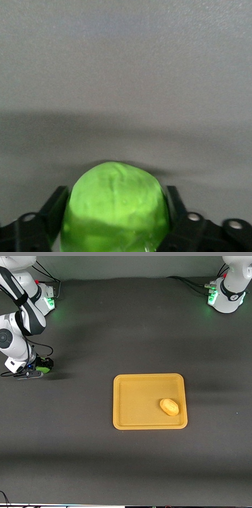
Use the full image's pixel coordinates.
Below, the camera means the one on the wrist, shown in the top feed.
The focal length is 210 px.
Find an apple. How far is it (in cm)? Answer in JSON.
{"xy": [114, 206], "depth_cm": 11.8}
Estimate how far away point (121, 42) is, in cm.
14.3
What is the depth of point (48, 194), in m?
0.173
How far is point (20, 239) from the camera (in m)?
0.089
